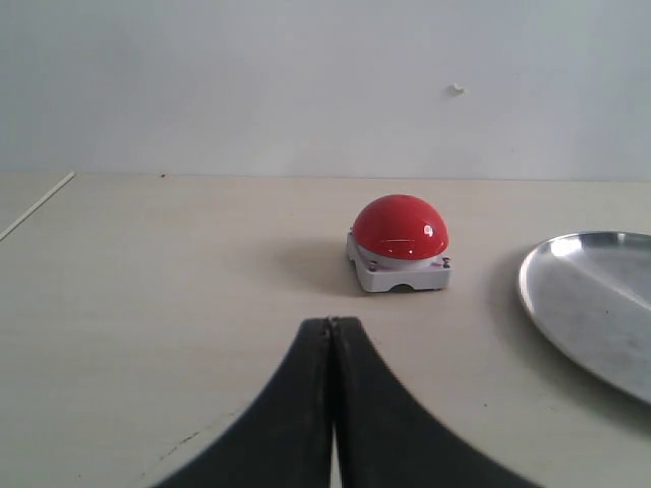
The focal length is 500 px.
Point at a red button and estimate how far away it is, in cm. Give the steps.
Location: (399, 226)
Edge pixels: (354, 222), (447, 231)
Size in the image = √((447 - 354)² + (231 - 222)²) = 93 px
Real size ≈ 8.8 cm
Depth = focal length × real size / size in the image = 500 × 8.8 / 93 = 47.3 cm
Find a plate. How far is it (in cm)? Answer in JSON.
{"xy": [584, 282], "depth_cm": 48.4}
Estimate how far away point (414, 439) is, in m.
0.069
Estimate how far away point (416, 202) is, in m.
0.481
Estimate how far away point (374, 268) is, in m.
0.453
